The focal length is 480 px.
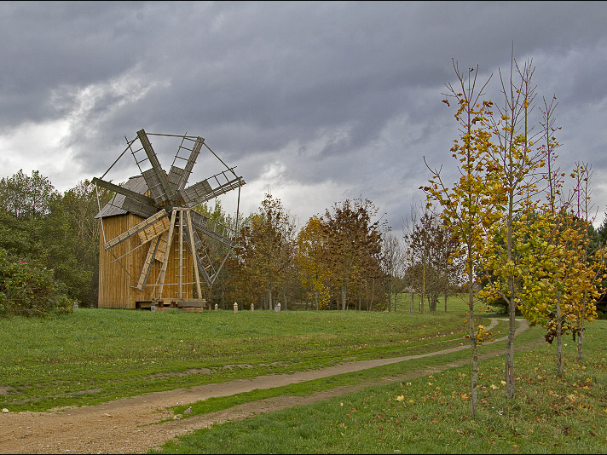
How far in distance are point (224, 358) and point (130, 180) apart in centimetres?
2148

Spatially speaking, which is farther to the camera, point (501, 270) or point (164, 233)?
point (164, 233)

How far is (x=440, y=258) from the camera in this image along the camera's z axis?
49045mm

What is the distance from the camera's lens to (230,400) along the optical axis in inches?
457

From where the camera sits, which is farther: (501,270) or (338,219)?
(338,219)

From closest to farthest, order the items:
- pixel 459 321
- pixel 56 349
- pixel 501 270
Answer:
pixel 501 270
pixel 56 349
pixel 459 321

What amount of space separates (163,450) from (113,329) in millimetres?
15421

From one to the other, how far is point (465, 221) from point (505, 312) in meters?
53.8

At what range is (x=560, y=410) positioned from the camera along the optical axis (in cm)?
975

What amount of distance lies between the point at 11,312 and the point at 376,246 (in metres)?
34.5

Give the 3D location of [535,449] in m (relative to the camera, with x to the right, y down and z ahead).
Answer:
(3.51, 3.35, 7.35)

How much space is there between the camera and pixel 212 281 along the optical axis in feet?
112

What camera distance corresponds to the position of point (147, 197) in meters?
32.4

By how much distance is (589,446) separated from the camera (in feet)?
24.3

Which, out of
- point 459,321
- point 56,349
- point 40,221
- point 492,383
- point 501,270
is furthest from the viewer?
point 459,321

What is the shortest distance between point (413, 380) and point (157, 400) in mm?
7311

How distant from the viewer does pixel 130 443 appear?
25.9ft

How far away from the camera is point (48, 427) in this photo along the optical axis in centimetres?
867

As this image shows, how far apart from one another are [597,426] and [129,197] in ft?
93.9

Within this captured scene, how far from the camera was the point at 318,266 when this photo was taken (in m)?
46.6

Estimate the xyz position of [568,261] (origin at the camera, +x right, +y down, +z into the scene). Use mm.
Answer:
(7486, 954, 13795)

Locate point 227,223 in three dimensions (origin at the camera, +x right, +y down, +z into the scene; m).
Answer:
(-8.81, -0.44, 55.69)

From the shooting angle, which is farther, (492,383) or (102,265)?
(102,265)
